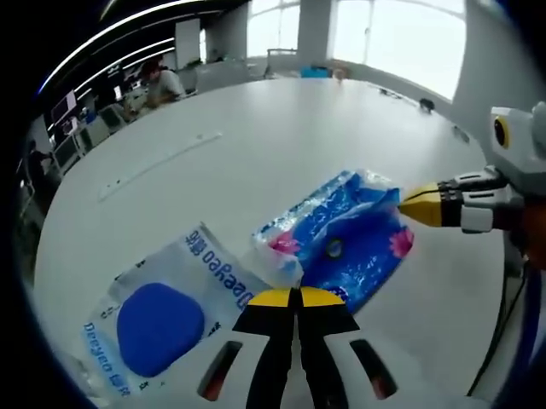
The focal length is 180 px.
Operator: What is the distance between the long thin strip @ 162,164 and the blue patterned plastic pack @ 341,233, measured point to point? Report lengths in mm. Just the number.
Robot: 317
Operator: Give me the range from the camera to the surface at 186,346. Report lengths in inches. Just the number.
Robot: 3.7
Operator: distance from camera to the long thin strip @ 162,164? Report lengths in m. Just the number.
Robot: 0.262
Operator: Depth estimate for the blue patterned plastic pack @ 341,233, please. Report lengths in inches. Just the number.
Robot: 5.4
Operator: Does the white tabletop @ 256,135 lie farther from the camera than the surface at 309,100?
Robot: no
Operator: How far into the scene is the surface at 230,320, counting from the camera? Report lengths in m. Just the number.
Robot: 0.113
